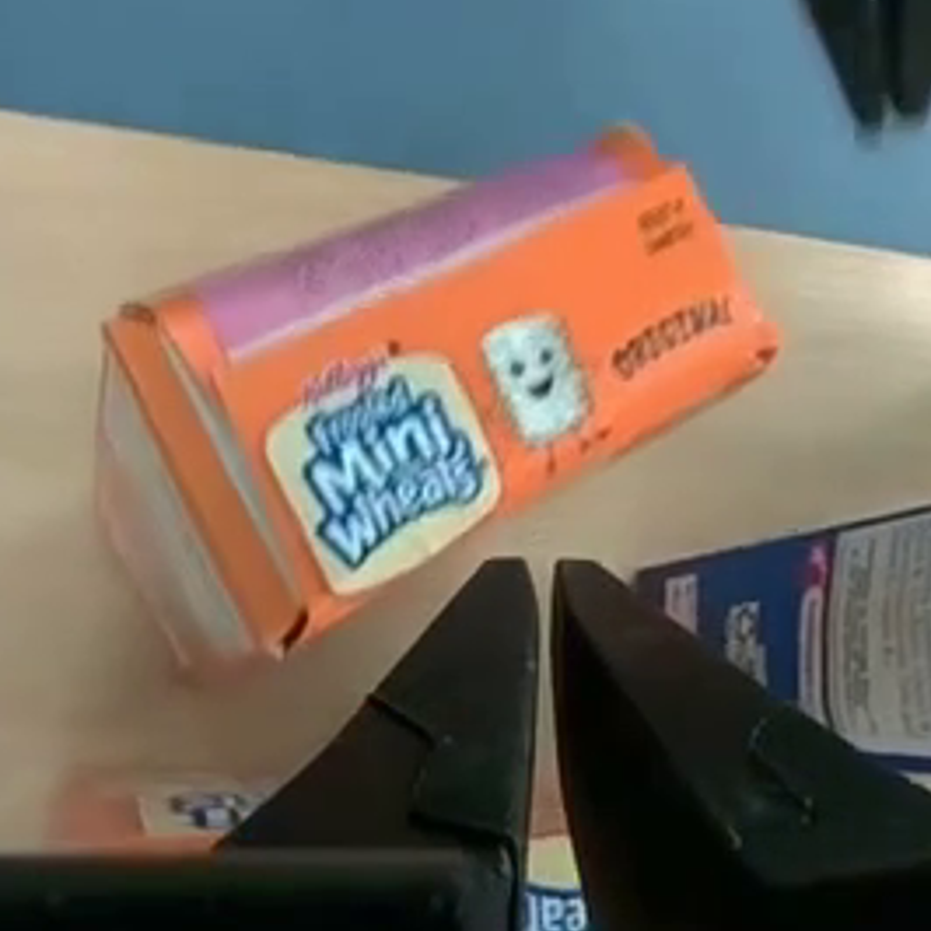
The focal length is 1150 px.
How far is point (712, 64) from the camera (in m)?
0.366
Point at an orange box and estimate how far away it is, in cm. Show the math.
Location: (365, 386)
Opposite edges: (335, 238), (489, 517)
Apparent size = sqrt((489 - 335)**2 + (517 - 238)**2) = 319 px
True size ~ 3.4 cm
Distance from the camera = focal length * true size / apparent size = 1150 * 3.4 / 319 = 12.3 cm
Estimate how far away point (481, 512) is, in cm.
12.0
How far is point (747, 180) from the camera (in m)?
0.357
